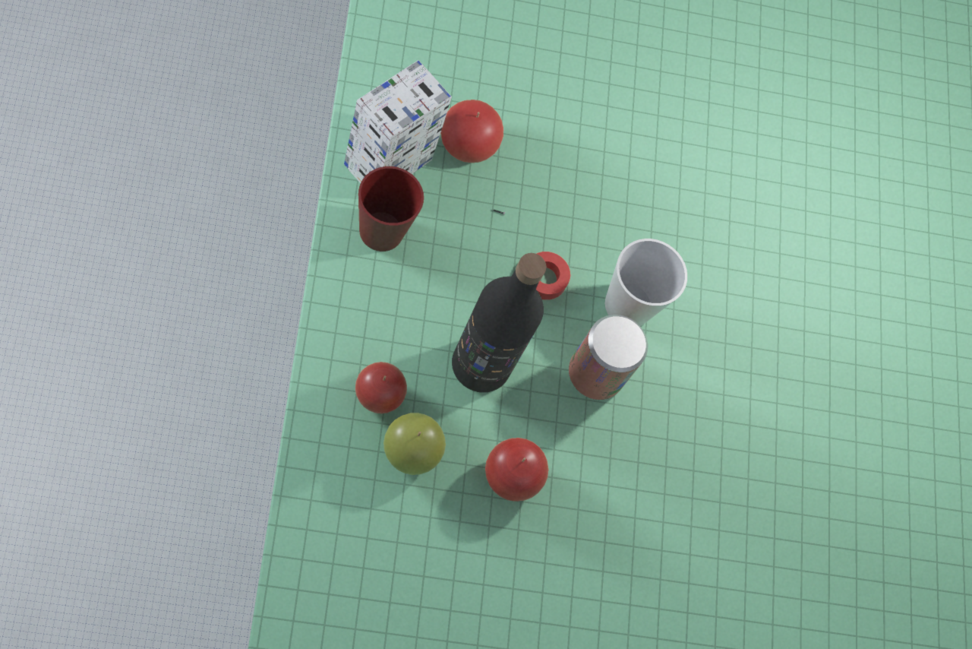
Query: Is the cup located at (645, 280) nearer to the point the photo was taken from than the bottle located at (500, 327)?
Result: no
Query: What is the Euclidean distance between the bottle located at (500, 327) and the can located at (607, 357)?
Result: ~0.17 m
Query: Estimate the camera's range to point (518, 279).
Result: ~1.60 m
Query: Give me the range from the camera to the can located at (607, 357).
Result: ~1.77 m
